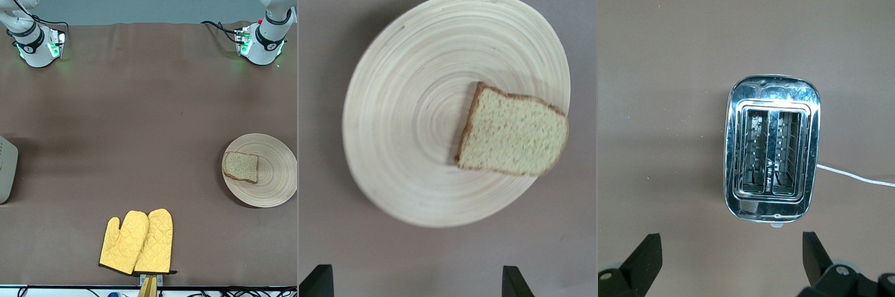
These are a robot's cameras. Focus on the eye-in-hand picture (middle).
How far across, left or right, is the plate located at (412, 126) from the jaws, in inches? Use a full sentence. Measured sideways from the fingers, the position of the plate located at (412, 126) is 0.8 in left.
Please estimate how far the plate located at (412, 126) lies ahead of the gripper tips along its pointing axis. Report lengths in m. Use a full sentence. The fingertips would draw level with the plate located at (412, 126) after a forward move of 0.217 m.
